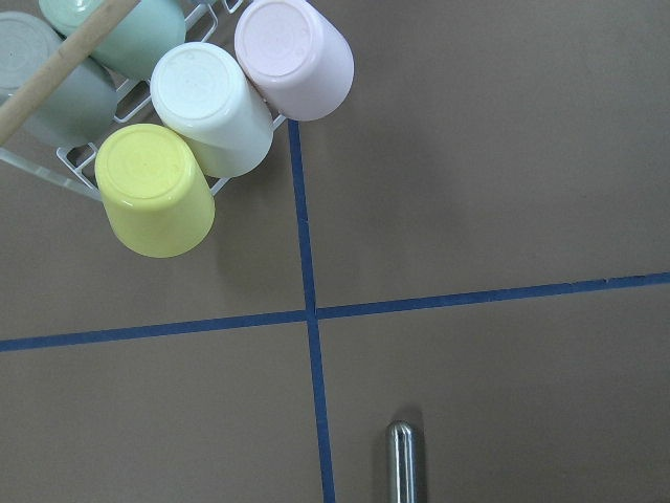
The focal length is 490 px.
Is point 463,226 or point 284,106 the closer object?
point 284,106

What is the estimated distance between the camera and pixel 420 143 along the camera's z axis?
448mm

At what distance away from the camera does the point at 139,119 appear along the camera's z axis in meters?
0.45

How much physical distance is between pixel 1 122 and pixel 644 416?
1.736 ft

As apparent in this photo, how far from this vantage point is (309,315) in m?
0.43

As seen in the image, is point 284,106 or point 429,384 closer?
point 284,106

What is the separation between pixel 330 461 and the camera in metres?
0.42

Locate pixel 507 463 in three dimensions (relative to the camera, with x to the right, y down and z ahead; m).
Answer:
(0.148, 0.181, 0.420)

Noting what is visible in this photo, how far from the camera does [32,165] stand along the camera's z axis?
0.33m

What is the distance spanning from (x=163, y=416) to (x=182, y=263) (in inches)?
5.31

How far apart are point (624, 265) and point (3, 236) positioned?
56.3cm

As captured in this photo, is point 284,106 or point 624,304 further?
point 624,304

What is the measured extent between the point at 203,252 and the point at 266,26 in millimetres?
211

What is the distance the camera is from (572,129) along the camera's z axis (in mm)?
448

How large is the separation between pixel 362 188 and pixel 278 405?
8.15 inches

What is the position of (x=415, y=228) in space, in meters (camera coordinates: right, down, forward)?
(0.072, -0.023, 0.440)

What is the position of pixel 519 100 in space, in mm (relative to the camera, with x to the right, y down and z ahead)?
(171, -143, 451)

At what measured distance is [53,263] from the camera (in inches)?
17.34

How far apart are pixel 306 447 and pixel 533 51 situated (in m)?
0.42

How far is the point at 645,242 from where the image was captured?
1.435 ft

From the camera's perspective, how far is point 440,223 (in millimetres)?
441
